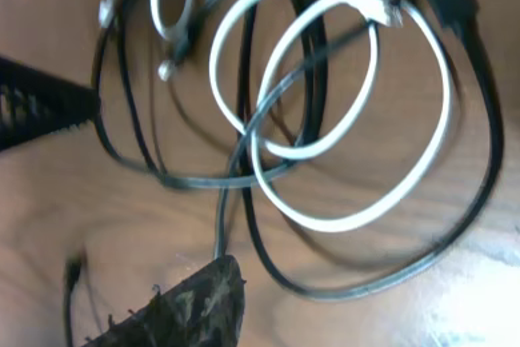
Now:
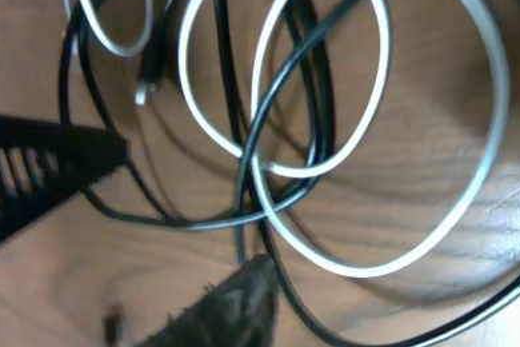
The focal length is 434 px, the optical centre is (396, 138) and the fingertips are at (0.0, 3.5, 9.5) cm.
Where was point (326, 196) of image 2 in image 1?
[302, 175]
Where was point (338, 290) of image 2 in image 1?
[295, 251]
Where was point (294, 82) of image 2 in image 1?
[297, 85]
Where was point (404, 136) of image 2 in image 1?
[371, 139]
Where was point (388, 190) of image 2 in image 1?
[351, 177]
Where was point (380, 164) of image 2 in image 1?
[348, 157]
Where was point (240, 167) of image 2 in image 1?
[238, 141]
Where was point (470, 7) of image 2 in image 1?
[437, 55]
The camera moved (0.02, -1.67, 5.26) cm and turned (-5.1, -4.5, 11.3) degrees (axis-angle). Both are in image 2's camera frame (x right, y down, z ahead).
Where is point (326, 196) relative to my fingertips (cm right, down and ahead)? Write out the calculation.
Match in image 1: (302, 175)
Lens distortion: small
Corrected for the turn = (302, 175) rotated by (5.1, 4.5, -11.3) degrees = (342, 150)
Parallax in y = 150 - 196 = -46 px
Pixels from centre = 150 - 138 = 12 px
Depth = (focal length · move down - pixels from centre · move ahead) / parallax = (434 · (-1.67) - 12 · 5.26) / (-46) = (-724.78 - 63.12) / (-46) = -787.9 / (-46) = 17.1 cm
Right of the camera = (x - centre x) · depth / focal length = (326 - 396) · 17.1 / 434 = -2.8 cm
Down from the camera = (y - centre y) · depth / focal length = (196 - 138) · 17.1 / 434 = 2.3 cm
Offset = (right, down, depth) - fingertips = (-2.8, 2.3, 17.1) - (0.0, 3.5, 9.5) = (-2.8, -1.2, 7.6) cm
Between the fingers? no
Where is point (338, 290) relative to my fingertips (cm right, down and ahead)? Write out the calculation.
Match in image 1: (295, 251)
Lens distortion: small
Corrected for the turn = (295, 251) rotated by (5.1, 4.5, -11.3) degrees = (351, 223)
Parallax in y = 223 - 290 = -67 px
Pixels from centre = 223 - 138 = 85 px
Depth = (focal length · move down - pixels from centre · move ahead) / parallax = (434 · (-1.67) - 85 · 5.26) / (-67) = (-724.78 - 447.1) / (-67) = -1171.88 / (-67) = 17.5 cm
Right of the camera = (x - centre x) · depth / focal length = (338 - 396) · 17.5 / 434 = -2.3 cm
Down from the camera = (y - centre y) · depth / focal length = (290 - 138) · 17.5 / 434 = 6.1 cm
Offset = (right, down, depth) - fingertips = (-2.3, 6.1, 17.5) - (0.0, 3.5, 9.5) = (-2.3, 2.6, 8.0) cm
Between the fingers? no
